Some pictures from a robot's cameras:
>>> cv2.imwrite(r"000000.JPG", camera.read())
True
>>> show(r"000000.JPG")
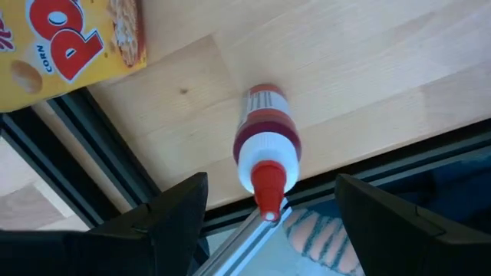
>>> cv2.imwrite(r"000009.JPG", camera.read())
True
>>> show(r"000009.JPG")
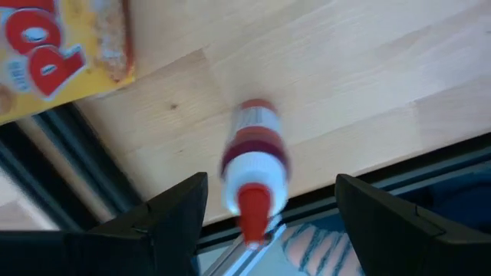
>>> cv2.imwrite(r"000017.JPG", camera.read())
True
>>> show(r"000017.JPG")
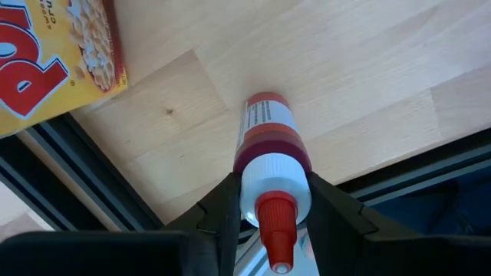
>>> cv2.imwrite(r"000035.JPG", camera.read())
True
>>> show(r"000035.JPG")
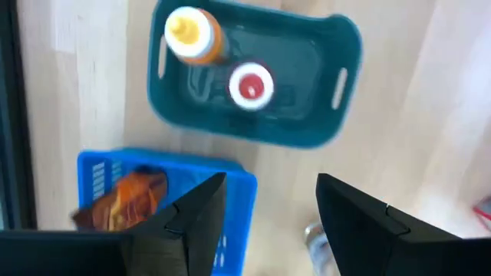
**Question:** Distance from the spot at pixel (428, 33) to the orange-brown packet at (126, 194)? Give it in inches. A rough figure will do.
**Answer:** 12

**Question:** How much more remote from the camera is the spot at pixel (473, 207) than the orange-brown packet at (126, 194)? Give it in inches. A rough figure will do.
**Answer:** 3

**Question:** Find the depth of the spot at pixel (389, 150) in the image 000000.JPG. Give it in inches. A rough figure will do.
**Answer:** 8

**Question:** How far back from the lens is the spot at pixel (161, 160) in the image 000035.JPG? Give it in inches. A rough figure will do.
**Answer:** 8

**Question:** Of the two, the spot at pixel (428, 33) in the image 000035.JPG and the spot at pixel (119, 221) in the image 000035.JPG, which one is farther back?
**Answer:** spot at pixel (428, 33) in the image 000035.JPG

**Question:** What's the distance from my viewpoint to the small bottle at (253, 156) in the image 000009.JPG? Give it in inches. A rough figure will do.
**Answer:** 4

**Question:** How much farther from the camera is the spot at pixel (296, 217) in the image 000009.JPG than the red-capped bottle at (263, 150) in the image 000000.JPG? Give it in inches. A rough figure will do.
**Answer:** 5

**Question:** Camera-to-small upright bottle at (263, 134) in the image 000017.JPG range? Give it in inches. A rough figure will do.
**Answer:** 4

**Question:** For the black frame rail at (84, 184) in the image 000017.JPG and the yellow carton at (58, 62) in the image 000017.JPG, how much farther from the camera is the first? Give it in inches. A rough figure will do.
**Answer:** 3

